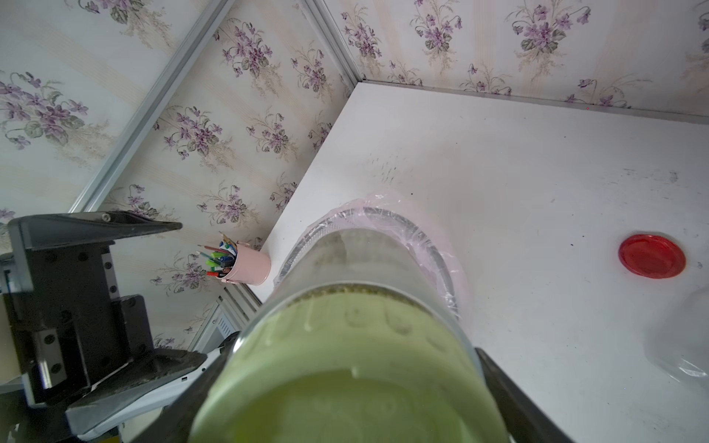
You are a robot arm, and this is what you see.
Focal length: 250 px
<question>Looking at this photo, is pixel (165,326) or pixel (576,205) farther from where the picture was taken?</question>
<answer>pixel (165,326)</answer>
<question>Okay, pixel (445,142) versus pixel (543,288): which one's closer to the camera?</question>
<answer>pixel (543,288)</answer>
<question>Compute the depth of pixel (232,54) in camera coordinates. [inches]</question>
<answer>23.1</answer>
<question>Estimate depth: pixel (249,89). [inches]</question>
<answer>25.3</answer>
<question>distance camera pixel (650,96)
[inches]</question>
<answer>17.1</answer>
<question>Not the pixel distance, the real one: how far is pixel (165,326) from pixel (249,89) (inches)?</question>
<answer>26.0</answer>
